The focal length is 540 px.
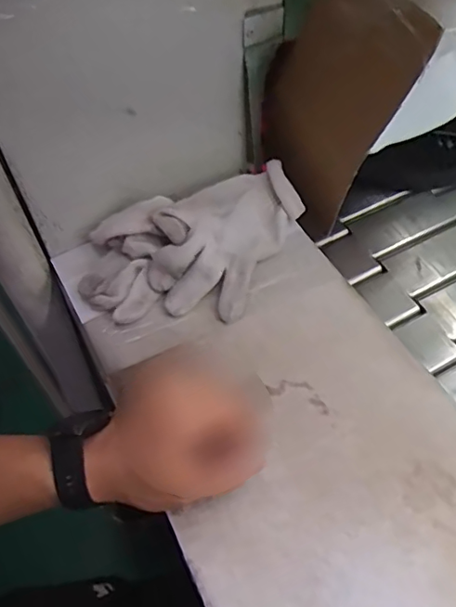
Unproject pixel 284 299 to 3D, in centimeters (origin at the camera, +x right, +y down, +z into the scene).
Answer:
(5.4, -0.4, 51.9)

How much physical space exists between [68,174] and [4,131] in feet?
0.237

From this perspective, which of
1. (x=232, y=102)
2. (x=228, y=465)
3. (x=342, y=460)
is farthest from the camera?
(x=232, y=102)

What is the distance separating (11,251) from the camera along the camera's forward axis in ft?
1.659

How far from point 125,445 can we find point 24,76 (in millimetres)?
296

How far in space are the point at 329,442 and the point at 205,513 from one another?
0.368 ft

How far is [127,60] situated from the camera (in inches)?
17.30

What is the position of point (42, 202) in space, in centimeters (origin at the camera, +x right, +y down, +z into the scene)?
(-18.0, -9.8, 52.7)

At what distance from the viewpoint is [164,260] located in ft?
1.689

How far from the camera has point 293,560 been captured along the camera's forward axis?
1.309 ft

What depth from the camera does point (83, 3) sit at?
15.15 inches

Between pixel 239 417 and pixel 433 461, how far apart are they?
0.159m

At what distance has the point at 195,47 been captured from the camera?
465 millimetres

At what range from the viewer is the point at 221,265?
20.66 inches

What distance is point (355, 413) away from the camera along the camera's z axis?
0.454 m

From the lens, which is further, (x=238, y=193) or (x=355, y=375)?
(x=238, y=193)

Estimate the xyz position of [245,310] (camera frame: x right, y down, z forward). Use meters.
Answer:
(0.017, 0.006, 0.513)

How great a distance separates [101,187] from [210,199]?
0.108 metres

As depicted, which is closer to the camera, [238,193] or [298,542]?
[298,542]

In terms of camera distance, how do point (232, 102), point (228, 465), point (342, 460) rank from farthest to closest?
1. point (232, 102)
2. point (342, 460)
3. point (228, 465)

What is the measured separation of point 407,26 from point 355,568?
1.379ft

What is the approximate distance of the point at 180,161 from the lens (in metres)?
0.555

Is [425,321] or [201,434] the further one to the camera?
[425,321]
